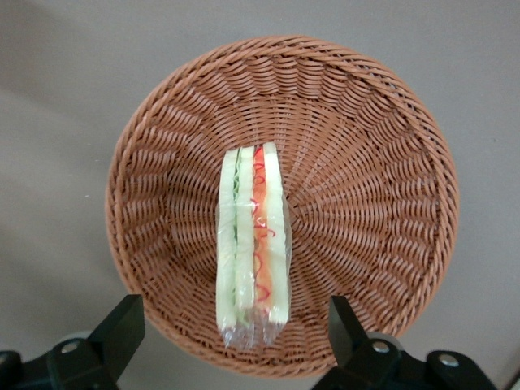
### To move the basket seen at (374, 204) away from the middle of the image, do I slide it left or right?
right

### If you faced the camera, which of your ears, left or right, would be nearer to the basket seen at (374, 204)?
left

